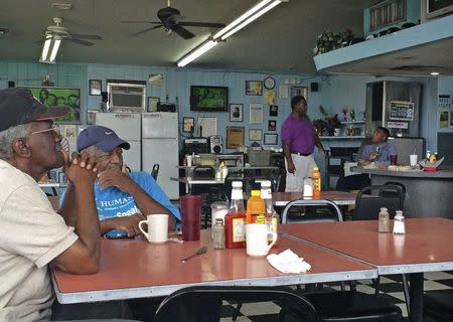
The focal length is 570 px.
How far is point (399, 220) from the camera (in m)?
2.516
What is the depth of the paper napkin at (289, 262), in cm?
178.8
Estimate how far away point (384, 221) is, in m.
2.555
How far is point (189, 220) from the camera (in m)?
2.330
